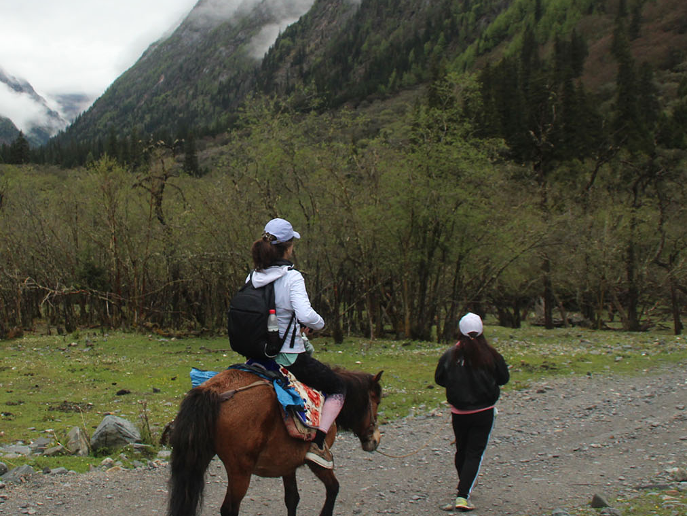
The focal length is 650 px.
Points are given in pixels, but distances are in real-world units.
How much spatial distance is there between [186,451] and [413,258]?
62.8 feet

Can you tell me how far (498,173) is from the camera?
26531 millimetres

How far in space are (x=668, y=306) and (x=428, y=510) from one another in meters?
30.9

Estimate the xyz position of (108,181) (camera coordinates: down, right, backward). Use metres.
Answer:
(-3.18, -9.90, -26.29)

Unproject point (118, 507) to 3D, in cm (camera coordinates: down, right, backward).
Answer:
(271, -247, -712)

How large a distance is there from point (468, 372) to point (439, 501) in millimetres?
1502

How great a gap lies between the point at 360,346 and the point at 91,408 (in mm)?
11870

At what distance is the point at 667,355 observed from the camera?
20593 millimetres

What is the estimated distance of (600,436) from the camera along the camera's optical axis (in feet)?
35.8

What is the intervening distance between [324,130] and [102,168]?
9.66 metres

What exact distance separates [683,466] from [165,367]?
1291cm

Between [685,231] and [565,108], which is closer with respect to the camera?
[685,231]

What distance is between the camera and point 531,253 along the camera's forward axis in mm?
27401

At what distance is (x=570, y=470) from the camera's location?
900cm

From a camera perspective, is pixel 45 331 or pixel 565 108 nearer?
pixel 45 331

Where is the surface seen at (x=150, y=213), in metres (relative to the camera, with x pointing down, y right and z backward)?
(-1.92, -8.35, -27.29)

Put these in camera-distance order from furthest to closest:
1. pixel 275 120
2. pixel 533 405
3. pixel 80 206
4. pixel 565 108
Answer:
1. pixel 565 108
2. pixel 80 206
3. pixel 275 120
4. pixel 533 405

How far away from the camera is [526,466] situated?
9.22m

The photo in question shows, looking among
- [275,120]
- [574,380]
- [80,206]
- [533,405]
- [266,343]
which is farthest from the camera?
[80,206]

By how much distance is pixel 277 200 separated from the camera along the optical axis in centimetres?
2385

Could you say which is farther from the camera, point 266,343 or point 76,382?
point 76,382

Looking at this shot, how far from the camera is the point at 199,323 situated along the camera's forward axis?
91.1ft

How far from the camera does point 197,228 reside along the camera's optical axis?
81.0 ft
